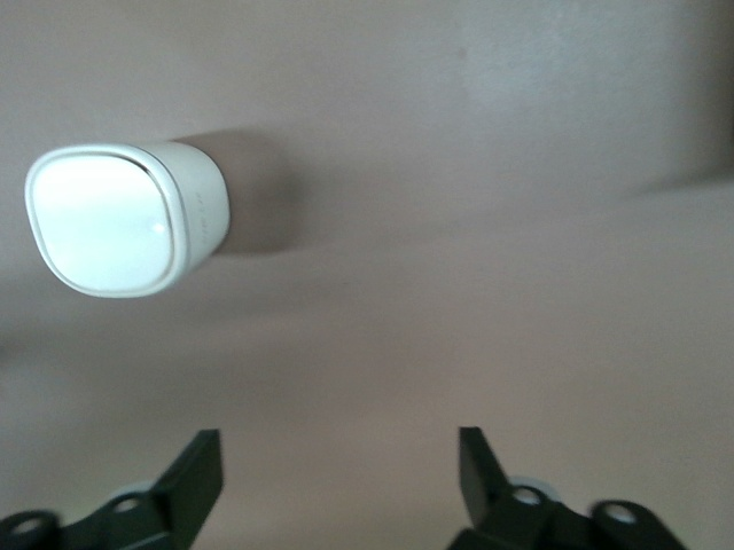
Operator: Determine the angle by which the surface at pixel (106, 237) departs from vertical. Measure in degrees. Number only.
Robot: 87
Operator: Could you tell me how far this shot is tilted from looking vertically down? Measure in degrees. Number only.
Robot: 19
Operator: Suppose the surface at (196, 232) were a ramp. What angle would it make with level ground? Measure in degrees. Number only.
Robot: 86
